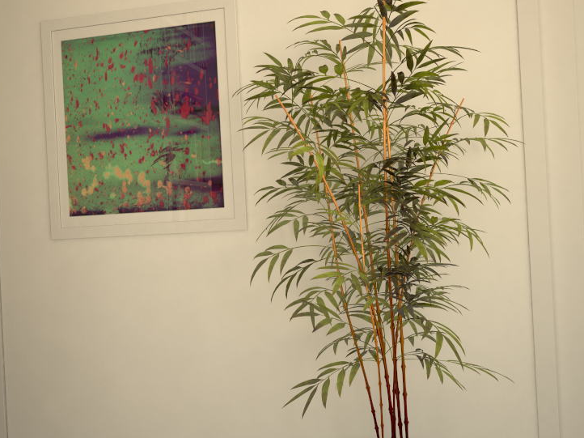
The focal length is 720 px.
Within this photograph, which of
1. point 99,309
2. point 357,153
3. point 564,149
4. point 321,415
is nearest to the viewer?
point 357,153

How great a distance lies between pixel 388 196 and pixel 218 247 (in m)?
0.95

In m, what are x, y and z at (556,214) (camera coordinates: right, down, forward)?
(0.89, -0.01, 2.44)

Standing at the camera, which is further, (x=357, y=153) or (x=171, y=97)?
(x=171, y=97)

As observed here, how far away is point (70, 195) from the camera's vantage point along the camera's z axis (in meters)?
2.83

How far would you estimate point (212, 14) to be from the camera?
8.82ft

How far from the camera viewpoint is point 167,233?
273cm

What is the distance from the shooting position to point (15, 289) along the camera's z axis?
2.91m

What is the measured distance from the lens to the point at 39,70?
2877 mm

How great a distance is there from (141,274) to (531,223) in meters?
1.45

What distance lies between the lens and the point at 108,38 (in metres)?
2.79

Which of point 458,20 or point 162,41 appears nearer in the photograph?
point 458,20

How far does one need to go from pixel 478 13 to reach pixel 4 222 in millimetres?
2003

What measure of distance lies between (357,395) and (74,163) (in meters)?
1.41

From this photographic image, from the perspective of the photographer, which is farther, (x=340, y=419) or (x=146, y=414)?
(x=146, y=414)

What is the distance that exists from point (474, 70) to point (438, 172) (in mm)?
364

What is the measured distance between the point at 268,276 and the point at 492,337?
0.85m

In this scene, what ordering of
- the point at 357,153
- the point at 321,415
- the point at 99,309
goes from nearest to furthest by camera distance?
1. the point at 357,153
2. the point at 321,415
3. the point at 99,309

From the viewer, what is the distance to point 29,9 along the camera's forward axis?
289cm

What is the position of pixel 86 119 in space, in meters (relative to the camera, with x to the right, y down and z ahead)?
(-0.81, -0.39, 2.81)

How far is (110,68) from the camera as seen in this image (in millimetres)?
2790

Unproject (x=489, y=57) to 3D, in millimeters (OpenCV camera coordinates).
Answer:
(673, -551, 2466)

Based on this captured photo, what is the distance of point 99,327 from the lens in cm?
282
